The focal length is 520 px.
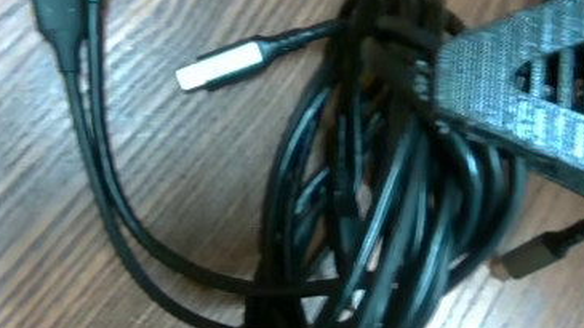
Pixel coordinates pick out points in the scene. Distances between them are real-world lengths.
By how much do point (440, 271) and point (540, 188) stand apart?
0.376ft

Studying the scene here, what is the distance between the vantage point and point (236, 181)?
7.16 inches

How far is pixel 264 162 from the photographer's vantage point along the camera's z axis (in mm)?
184

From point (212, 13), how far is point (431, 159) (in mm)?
99

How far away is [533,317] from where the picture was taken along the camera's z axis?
8.36 inches

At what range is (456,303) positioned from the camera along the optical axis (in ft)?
0.67

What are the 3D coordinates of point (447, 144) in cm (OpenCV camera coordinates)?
(3.5, -0.4, 11.9)

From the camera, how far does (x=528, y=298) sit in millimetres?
212

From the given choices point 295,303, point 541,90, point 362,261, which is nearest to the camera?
point 541,90

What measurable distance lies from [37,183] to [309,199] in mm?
87

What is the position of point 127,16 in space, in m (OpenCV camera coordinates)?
(-0.054, -0.048, 0.175)

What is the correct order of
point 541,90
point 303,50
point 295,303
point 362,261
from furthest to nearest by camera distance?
point 303,50
point 295,303
point 362,261
point 541,90

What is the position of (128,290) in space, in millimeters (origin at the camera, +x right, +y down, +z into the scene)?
(-54, 42, 172)

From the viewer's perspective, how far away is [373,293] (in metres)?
0.12

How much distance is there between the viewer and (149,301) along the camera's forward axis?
173 millimetres

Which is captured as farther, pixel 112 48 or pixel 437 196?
pixel 112 48

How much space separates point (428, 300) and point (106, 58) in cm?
12.5

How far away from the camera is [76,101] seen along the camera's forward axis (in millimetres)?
167

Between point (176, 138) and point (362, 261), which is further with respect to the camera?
point (176, 138)

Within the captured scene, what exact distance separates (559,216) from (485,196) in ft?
0.38

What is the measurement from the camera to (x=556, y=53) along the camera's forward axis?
96mm

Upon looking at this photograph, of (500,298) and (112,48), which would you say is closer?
(112,48)

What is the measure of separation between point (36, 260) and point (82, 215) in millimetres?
20
